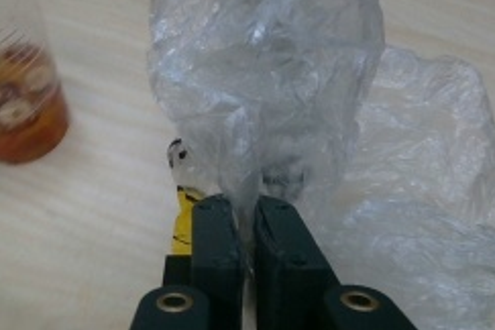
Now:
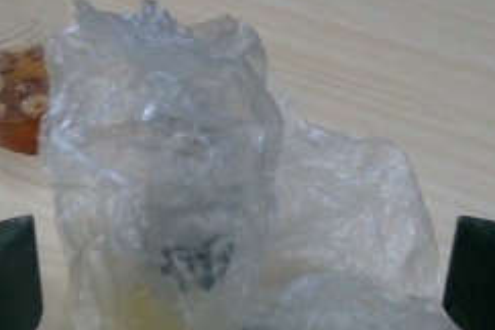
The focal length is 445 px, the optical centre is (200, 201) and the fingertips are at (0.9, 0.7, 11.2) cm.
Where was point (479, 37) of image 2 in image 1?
out of view
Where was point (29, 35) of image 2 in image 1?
[5, 34]
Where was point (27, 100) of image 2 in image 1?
[4, 109]
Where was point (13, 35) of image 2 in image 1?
out of view
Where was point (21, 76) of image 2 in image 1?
out of view
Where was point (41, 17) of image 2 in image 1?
[16, 14]
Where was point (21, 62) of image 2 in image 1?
out of view
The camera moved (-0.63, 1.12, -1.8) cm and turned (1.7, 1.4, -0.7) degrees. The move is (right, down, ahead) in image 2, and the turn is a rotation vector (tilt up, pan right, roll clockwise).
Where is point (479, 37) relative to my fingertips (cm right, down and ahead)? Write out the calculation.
In image 1: out of view, so can't triangulate
Depth by eye ~ 28.3 cm
Right of the camera ~ 18.0 cm
Down from the camera ~ -10.5 cm
Offset = (right, down, depth) - fingertips = (18.0, -10.5, 28.3) - (0.9, 0.7, 11.2) = (17.1, -11.2, 17.1) cm
Is that point where the fingertips would close? no
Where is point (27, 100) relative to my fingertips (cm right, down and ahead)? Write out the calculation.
In image 1: (4, 109)
Lens distortion: small
With the camera's turn undone = (4, 109) rotated by (-1.7, -1.4, 0.7) degrees = (-7, 119)
Shift in x = -7 - 27 = -34 px
Pixels from centre = -7 - 200 = -207 px
Depth = (focal length * move right - pixels from centre * move ahead) / shift = (445 * (-0.63) - (-207) * (-1.8)) / (-34) = (-280.35 - 372.6) / (-34) = -652.95 / (-34) = 19.2 cm
Right of the camera = (x - centre x) * depth / focal length = (27 - 200) * 19.2 / 445 = -7.5 cm
Down from the camera = (y - centre y) * depth / focal length = (100 - 201) * 19.2 / 445 = -4.4 cm
Offset = (right, down, depth) - fingertips = (-7.5, -4.4, 19.2) - (0.9, 0.7, 11.2) = (-8.4, -5.1, 8.0) cm
Is that point where the fingertips would close? no
